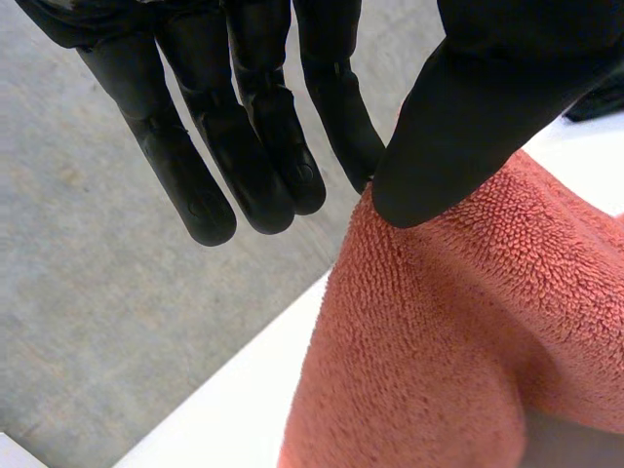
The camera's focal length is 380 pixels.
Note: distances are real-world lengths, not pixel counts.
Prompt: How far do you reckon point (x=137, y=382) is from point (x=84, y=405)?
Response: They're about 85 millimetres apart.

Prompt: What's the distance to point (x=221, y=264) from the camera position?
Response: Depth: 684 millimetres.

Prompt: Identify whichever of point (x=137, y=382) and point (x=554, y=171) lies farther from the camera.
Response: Point (x=137, y=382), I'd say.

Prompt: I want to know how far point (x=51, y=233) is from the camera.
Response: 587 millimetres, roughly.

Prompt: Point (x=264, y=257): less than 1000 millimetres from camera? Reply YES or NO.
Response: YES

